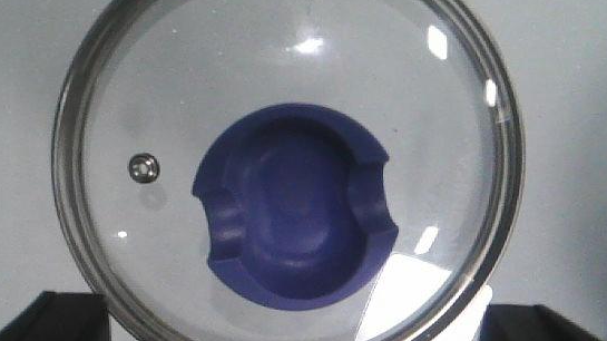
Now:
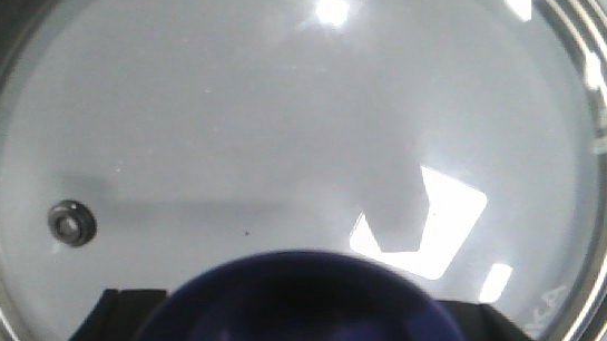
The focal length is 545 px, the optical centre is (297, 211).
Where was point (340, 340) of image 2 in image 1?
[322, 169]
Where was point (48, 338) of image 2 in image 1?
[119, 260]
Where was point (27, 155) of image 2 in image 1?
[113, 117]
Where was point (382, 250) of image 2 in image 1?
hidden
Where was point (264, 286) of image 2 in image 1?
[274, 136]
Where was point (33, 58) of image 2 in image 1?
[121, 51]
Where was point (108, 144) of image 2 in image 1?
[166, 106]
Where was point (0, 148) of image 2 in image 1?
[95, 113]
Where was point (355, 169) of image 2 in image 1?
hidden
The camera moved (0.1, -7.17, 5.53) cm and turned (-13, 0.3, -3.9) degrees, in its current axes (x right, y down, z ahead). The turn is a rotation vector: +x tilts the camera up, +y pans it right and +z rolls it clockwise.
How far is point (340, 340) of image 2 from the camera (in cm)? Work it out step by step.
Match in image 1: (322, 169)
Lens distortion: small
Corrected for the turn = (322, 169) rotated by (13, -0.3, 3.9) degrees = (327, 42)
Disparity in y = 42 - 340 = -298 px
Pixels from centre = 42 - 211 = -169 px
Depth = (focal length · move down - pixels from centre · move ahead) / disparity = (545 · (-7.17) - (-169) · 5.53) / (-298) = (-3907.65 - (-934.57)) / (-298) = -2973.08 / (-298) = 10.0 cm
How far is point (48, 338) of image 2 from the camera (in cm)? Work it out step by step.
Match in image 1: (119, 260)
Lens distortion: small
Corrected for the turn = (119, 260) rotated by (13, -0.3, 3.9) degrees = (116, 123)
Disparity in y = 123 - 338 = -215 px
Pixels from centre = 123 - 211 = -88 px
Depth = (focal length · move down - pixels from centre · move ahead) / disparity = (545 · (-7.17) - (-88) · 5.53) / (-215) = (-3907.65 - (-486.64)) / (-215) = -3421.01 / (-215) = 15.9 cm
